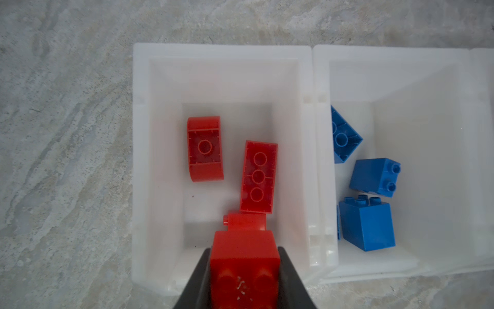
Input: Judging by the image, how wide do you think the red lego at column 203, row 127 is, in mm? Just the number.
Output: 32
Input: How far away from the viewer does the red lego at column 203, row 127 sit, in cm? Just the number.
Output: 17.1
